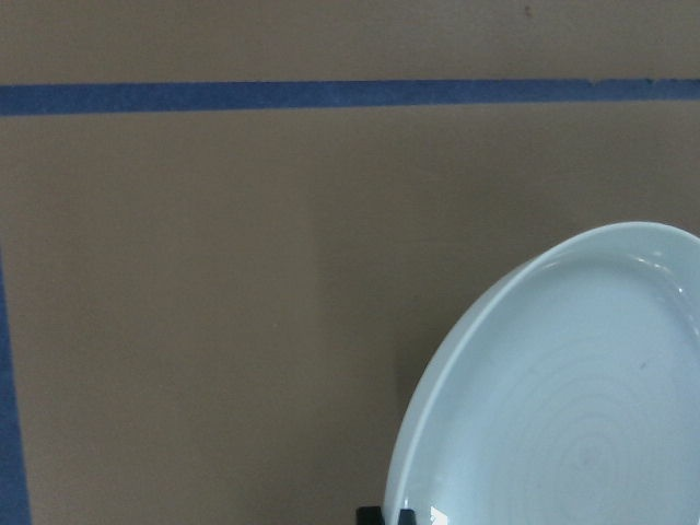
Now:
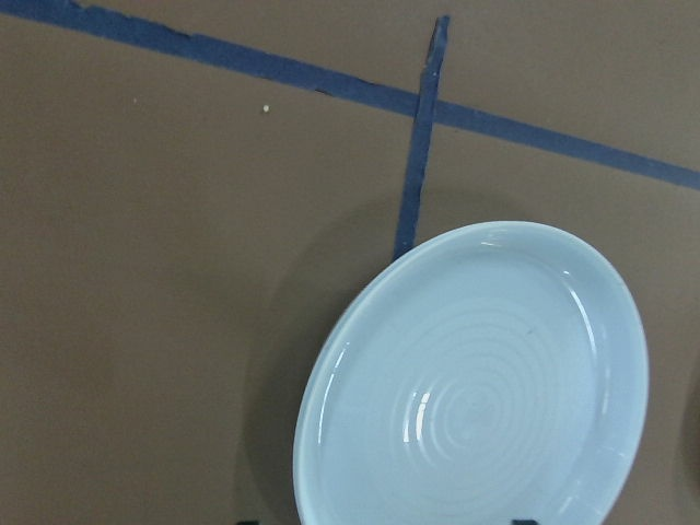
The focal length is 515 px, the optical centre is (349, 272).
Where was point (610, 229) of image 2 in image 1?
out of view
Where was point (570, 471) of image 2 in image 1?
out of view
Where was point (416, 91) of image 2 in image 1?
out of view
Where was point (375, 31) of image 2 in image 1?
out of view
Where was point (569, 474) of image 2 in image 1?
out of view
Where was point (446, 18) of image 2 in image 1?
out of view
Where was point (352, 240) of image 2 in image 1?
out of view
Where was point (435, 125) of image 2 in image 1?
out of view
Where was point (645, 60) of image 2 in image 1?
out of view
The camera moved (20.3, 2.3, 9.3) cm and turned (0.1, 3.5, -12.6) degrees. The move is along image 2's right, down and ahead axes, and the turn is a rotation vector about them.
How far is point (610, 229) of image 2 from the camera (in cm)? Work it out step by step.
In image 1: out of view, so can't triangulate
Depth ≈ 27.0 cm
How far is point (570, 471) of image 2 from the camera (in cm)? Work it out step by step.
In image 1: out of view, so can't triangulate
Depth ≈ 27.0 cm
